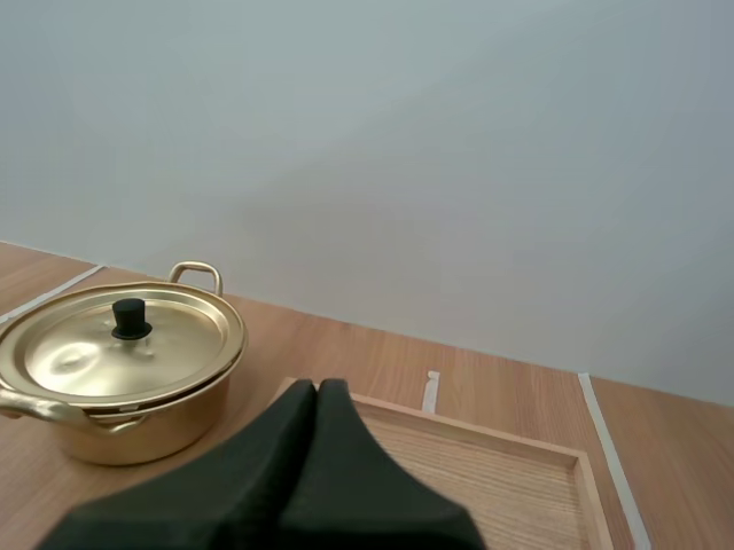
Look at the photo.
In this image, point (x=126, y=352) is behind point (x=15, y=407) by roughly 2.8 inches.
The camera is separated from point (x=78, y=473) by 12.3 inches.
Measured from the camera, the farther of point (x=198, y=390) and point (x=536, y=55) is point (x=536, y=55).
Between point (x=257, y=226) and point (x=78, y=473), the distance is 11.5 inches.
